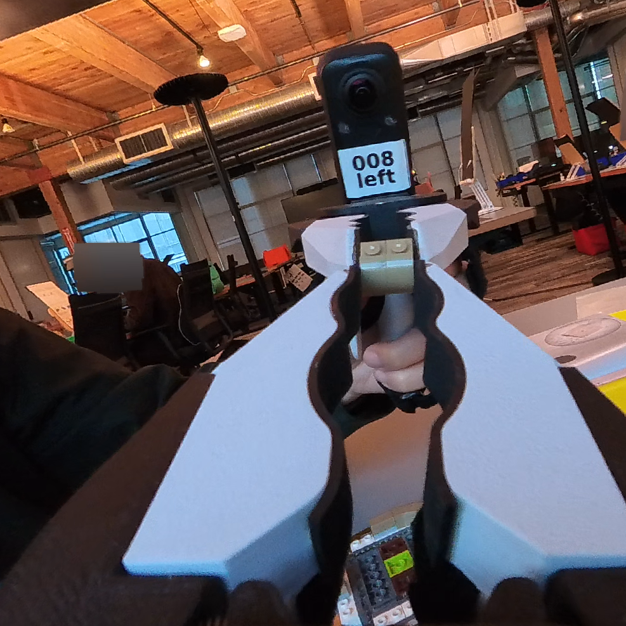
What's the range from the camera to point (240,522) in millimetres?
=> 71 mm.
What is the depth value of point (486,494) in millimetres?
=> 68 mm.
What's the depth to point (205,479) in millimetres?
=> 78 mm.
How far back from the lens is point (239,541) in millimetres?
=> 68 mm.
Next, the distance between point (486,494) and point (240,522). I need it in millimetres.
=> 34 mm.
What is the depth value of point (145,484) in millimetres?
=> 78 mm.
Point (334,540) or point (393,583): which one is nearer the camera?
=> Point (334,540).
